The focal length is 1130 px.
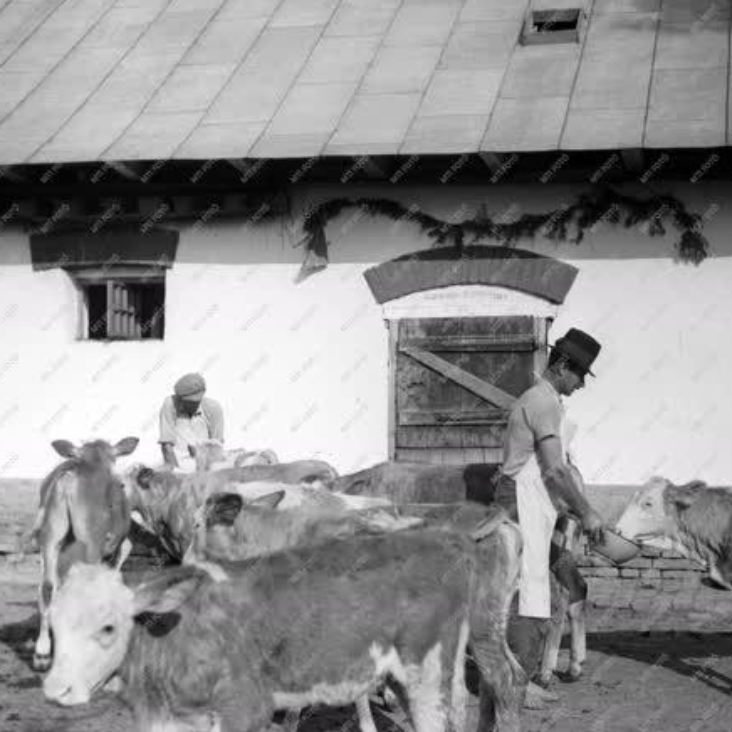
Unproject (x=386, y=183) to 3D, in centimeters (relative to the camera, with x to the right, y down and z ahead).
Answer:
(21, -178, 1105)

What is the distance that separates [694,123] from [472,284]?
2.50 meters

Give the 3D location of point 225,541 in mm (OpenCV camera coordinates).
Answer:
(-772, 970, 6252)

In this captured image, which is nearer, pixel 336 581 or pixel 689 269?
pixel 336 581

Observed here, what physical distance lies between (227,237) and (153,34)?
367 cm

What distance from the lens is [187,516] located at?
7.46 m

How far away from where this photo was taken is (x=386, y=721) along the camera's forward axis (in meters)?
6.79

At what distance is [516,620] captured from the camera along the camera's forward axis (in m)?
6.08

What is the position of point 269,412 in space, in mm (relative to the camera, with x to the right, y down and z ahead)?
(-952, 459, 11223)

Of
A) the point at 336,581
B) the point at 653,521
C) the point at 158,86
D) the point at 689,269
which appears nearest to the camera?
the point at 336,581

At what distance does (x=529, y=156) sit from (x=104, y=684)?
7.42 metres

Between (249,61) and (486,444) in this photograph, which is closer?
(486,444)

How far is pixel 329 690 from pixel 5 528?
27.7ft

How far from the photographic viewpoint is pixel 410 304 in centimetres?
1093

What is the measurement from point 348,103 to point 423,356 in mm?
2789

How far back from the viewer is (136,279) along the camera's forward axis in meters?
11.8

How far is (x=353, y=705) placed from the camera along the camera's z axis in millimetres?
6895

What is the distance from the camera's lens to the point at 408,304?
10.9m

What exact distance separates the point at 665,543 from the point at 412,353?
3825mm

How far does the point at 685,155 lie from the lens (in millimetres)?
9964

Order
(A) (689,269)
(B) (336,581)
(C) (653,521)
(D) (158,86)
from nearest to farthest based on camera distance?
(B) (336,581) → (C) (653,521) → (A) (689,269) → (D) (158,86)

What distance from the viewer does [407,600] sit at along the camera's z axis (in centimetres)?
441

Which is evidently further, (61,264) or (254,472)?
(61,264)
